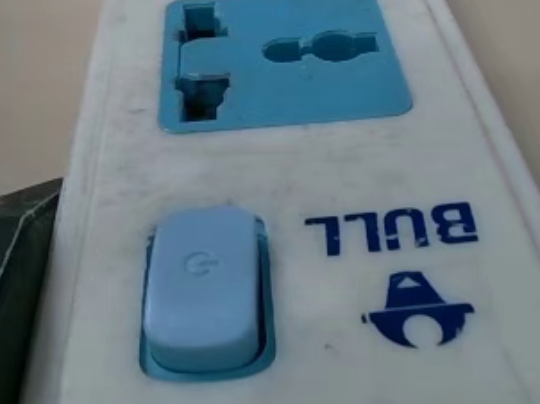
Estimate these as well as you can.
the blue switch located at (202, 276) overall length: 1.6 cm
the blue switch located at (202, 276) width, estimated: 1.1 cm
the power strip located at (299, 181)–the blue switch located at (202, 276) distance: 1.7 cm
